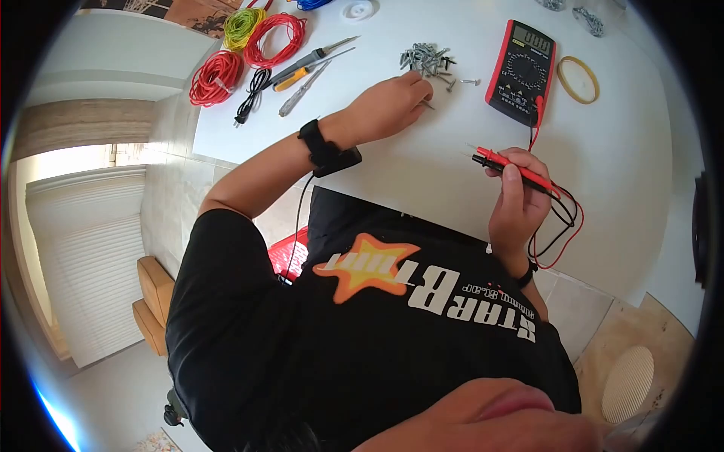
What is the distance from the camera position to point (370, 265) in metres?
0.22

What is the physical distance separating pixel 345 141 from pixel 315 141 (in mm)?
35

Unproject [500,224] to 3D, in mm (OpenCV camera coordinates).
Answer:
(154, -6, 215)

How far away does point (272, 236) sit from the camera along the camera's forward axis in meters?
1.45

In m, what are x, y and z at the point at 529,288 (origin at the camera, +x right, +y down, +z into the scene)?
(0.252, 0.085, 0.263)

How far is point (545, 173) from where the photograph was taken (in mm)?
171

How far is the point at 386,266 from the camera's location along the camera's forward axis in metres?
0.22

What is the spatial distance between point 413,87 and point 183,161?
2.64m

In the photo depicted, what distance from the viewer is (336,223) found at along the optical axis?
503 millimetres

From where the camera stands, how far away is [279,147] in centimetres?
26.8

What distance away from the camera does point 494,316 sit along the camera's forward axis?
0.18m

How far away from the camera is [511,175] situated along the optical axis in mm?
185

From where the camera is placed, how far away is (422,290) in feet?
0.67

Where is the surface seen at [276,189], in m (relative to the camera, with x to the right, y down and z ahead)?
(-0.106, -0.054, 0.290)

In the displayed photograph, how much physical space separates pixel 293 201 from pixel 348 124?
1061mm
